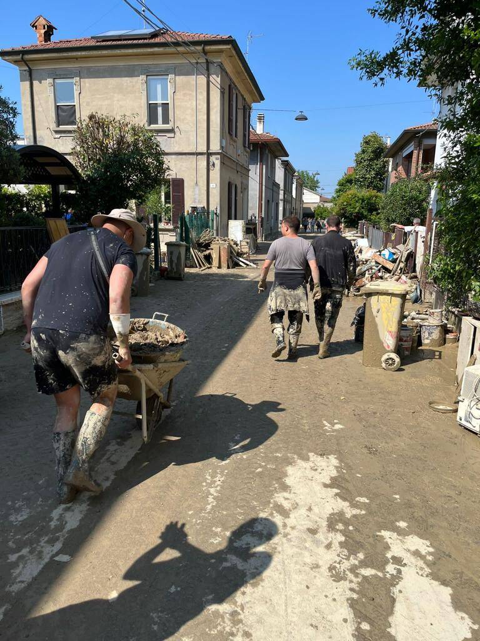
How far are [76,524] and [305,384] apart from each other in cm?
328

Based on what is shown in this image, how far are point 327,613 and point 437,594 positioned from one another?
0.63 metres

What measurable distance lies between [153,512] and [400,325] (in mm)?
4389

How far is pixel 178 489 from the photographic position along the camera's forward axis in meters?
3.39

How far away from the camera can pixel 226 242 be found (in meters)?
17.5

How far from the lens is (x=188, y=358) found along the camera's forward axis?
6.61 m

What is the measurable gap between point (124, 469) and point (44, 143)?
19922 mm

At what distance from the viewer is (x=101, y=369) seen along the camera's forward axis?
10.4 feet

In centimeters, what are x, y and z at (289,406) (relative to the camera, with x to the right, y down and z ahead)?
(52, 91, 497)

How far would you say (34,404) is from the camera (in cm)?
489

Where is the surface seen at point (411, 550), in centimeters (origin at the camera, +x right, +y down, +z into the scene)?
(104, 139, 284)

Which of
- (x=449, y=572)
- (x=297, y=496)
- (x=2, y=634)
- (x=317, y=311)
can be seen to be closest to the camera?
(x=2, y=634)

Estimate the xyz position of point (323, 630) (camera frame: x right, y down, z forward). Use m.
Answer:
(0.40, 1.49, 2.27)

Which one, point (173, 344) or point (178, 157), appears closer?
point (173, 344)

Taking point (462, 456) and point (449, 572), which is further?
point (462, 456)

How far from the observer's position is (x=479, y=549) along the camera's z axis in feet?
9.41

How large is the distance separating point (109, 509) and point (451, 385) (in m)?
4.38

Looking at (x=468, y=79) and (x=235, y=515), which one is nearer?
(x=235, y=515)

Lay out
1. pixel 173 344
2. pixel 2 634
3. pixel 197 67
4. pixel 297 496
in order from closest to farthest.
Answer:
pixel 2 634 → pixel 297 496 → pixel 173 344 → pixel 197 67

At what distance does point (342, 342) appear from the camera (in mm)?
7801

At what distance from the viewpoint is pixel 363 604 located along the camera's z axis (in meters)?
2.42

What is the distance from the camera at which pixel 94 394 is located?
3.19 metres

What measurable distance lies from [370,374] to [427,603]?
382cm
